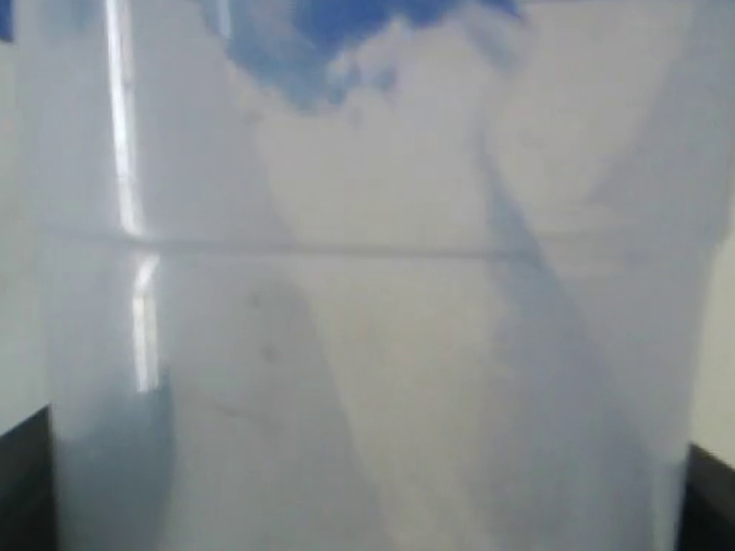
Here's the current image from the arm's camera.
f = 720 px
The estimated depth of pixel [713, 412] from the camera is 29.5 centimeters.
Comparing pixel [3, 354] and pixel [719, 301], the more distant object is pixel [3, 354].
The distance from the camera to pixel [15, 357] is 38.7 centimeters.
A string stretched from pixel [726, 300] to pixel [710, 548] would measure 19.2 centimeters.
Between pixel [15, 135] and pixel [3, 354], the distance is 11.6 centimeters.
